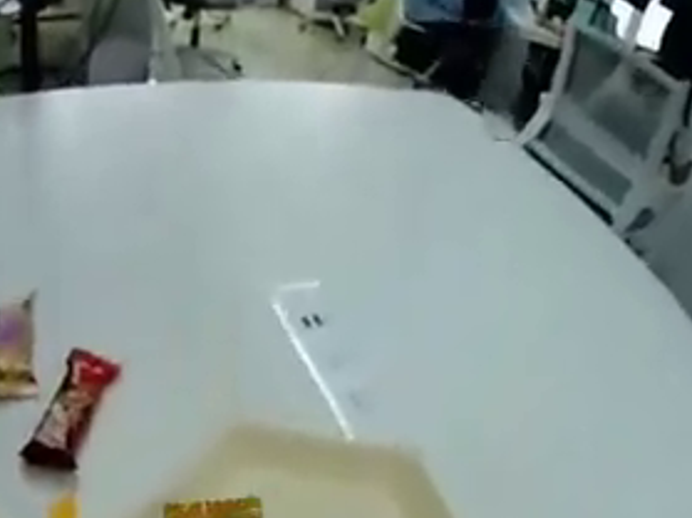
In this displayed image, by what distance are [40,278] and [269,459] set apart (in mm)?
231

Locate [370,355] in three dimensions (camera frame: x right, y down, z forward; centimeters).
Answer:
(2.0, 7.4, 40.6)

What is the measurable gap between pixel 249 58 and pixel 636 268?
2.98m

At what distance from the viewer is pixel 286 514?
0.912 feet

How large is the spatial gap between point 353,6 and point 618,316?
4.29m

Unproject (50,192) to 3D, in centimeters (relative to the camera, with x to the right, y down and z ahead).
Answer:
(-27.9, -7.1, 44.7)

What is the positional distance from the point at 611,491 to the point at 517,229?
0.36m

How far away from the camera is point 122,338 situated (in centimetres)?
34.5

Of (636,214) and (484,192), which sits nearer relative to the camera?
(484,192)

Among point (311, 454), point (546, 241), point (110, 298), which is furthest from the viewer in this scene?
point (546, 241)

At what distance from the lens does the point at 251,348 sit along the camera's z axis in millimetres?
375

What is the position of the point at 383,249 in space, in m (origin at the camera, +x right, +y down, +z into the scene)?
(0.037, -0.010, 0.525)

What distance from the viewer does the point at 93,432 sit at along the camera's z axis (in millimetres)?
281

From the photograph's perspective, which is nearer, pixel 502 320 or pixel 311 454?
pixel 311 454

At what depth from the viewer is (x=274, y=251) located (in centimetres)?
47.1

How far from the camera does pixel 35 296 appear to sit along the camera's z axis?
0.35 metres

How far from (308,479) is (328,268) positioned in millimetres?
215

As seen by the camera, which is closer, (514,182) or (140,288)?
(140,288)

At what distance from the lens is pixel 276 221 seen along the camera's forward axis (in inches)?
19.92

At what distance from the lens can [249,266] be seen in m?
0.44

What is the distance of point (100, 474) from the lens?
26.2 cm

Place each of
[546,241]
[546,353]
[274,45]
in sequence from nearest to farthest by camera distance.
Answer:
[546,353]
[546,241]
[274,45]

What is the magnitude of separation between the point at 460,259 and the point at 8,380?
0.44 meters
